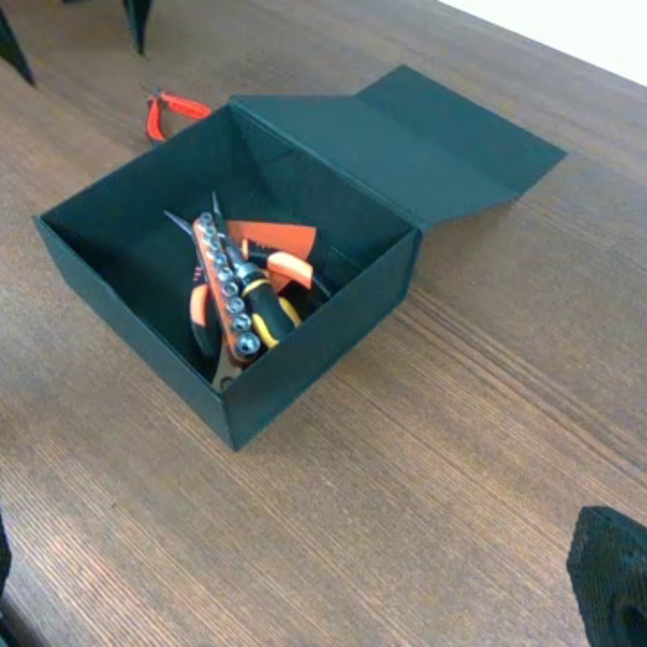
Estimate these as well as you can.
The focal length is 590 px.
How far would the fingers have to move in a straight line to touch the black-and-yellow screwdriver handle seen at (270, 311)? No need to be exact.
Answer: 31 centimetres
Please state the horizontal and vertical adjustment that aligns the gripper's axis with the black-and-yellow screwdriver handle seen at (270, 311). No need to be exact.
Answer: left by 1 centimetre / down by 9 centimetres
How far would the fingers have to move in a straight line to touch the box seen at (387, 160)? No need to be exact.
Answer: 42 centimetres
